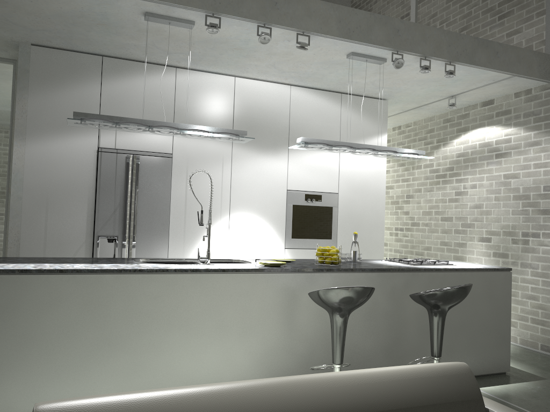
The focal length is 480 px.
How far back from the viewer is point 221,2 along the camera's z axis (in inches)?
152

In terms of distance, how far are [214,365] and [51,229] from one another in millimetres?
2407

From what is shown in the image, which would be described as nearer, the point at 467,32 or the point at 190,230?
the point at 190,230

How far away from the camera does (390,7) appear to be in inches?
323

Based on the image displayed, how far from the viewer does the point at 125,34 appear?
172 inches

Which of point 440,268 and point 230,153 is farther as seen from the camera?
point 230,153

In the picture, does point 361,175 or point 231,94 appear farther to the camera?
point 361,175

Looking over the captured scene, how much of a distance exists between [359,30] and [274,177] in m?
1.96

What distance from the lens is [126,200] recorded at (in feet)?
16.2

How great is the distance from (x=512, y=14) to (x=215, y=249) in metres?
4.58

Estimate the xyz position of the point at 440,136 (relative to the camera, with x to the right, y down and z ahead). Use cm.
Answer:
(239, -101, 691)

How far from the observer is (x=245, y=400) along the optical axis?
1.73m

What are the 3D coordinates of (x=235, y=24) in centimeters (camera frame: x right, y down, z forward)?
(-34, -155, 407)

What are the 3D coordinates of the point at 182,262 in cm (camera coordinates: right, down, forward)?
(-79, 48, 409)

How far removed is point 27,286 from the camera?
9.65 ft

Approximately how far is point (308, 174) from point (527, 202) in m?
2.55

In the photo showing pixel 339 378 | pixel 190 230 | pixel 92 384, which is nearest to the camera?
pixel 339 378

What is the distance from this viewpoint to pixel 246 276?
348 centimetres

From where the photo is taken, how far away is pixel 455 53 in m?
4.77

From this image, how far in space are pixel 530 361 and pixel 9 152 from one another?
592cm

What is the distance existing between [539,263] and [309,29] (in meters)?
3.62

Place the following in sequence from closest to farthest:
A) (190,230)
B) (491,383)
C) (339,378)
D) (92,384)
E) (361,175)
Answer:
(339,378), (92,384), (491,383), (190,230), (361,175)

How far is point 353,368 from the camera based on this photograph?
379 centimetres
